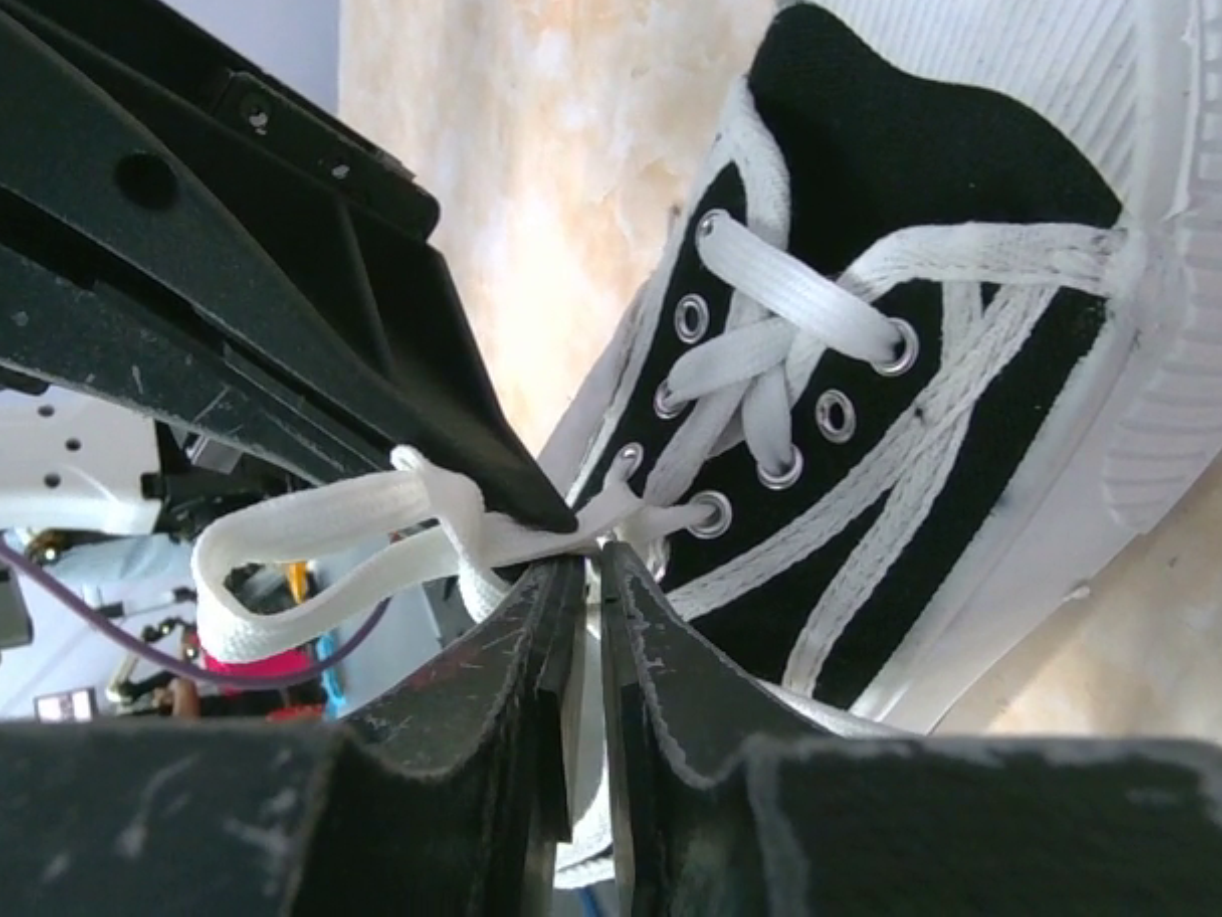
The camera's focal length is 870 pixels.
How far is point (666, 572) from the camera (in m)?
0.164
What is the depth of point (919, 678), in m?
0.147
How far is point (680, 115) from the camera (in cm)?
24.6
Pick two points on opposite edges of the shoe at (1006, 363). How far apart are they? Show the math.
Physical size ≈ 9.5 cm
Edges: (724, 114), (1170, 507)
Size in the image = √((1170 - 724)² + (507 - 114)²) = 594 px
